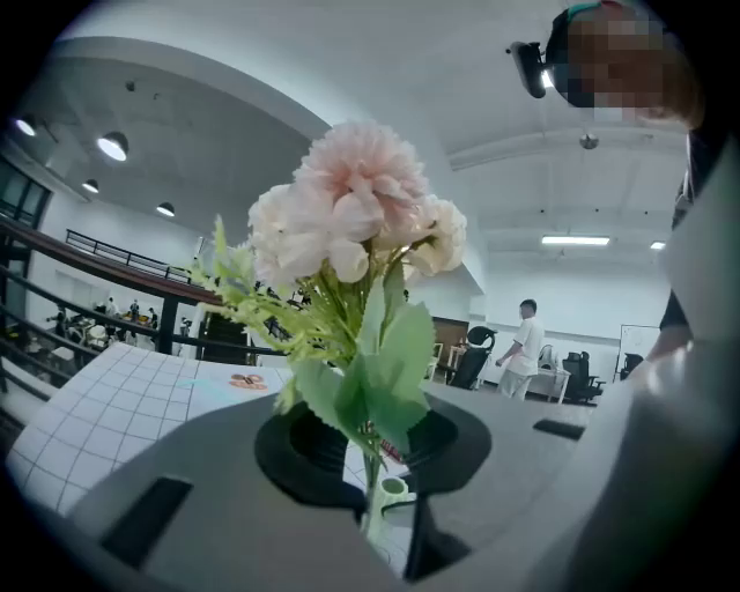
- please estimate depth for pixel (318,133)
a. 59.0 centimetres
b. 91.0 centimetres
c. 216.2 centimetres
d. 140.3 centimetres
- b
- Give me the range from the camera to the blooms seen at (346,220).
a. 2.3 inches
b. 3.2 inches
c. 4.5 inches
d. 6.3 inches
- b
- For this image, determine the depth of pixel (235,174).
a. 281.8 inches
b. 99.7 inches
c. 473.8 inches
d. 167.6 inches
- b
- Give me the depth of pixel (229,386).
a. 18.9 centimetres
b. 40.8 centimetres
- b
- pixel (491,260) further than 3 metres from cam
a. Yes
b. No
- a
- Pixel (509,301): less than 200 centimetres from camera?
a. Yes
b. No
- b
